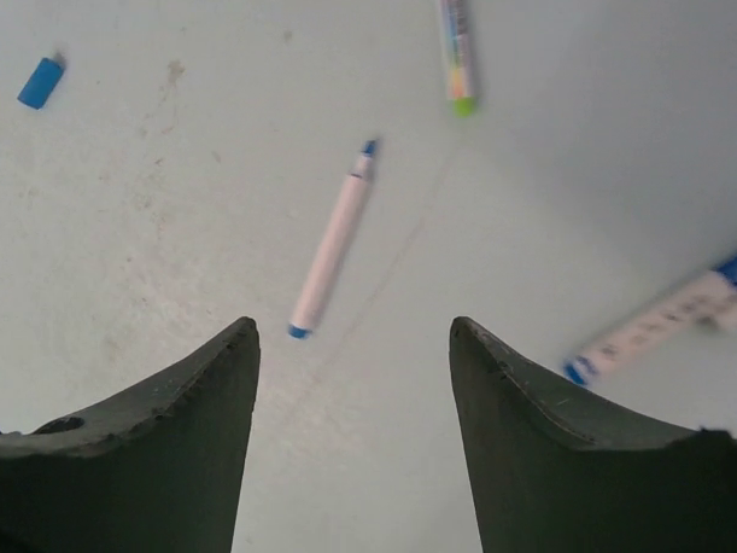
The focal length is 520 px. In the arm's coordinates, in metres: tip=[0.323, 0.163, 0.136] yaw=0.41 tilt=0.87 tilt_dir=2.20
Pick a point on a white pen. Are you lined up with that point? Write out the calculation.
White pen: pixel (352, 196)
Where the gripper would land if lowered vertically: (417, 287)
Error right in the picture ~ -0.033 m
Error up in the picture ~ 0.048 m
Picture right, in the arm's axes = (cos(yaw), sin(yaw)) = (cos(0.41), sin(0.41)) = (0.917, 0.399)
Picture up, in the arm's axes = (-sin(yaw), cos(yaw)) = (-0.399, 0.917)
Move = error right * picture right + error up * picture up = -0.033 * (0.917, 0.399) + 0.048 * (-0.399, 0.917) = (-0.049, 0.031) m
Target = tip + move = (0.323, 0.163) + (-0.049, 0.031) = (0.274, 0.194) m
Length of the move = sqrt((-0.049)**2 + 0.031**2) = 0.058 m
Lined up (within 0.02 m)? 0.058 >= 0.02, so no
